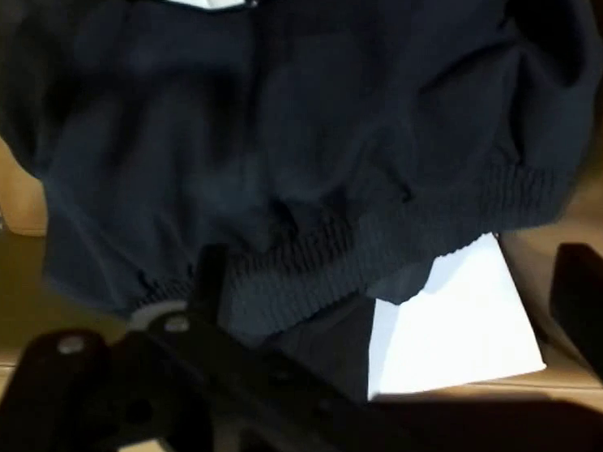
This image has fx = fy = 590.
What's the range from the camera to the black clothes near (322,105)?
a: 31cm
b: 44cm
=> a
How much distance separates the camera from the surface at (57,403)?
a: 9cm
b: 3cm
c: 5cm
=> a
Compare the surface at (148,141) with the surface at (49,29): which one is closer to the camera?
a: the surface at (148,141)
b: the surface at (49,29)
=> a
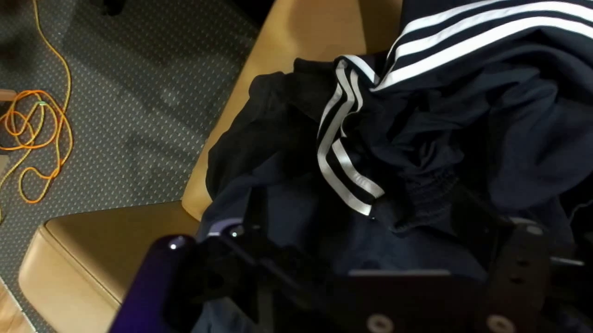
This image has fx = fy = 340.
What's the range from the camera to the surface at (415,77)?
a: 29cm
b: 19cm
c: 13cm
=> a
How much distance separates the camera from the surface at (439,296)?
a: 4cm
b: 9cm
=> b
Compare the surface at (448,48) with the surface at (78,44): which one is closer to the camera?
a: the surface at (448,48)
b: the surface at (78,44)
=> a
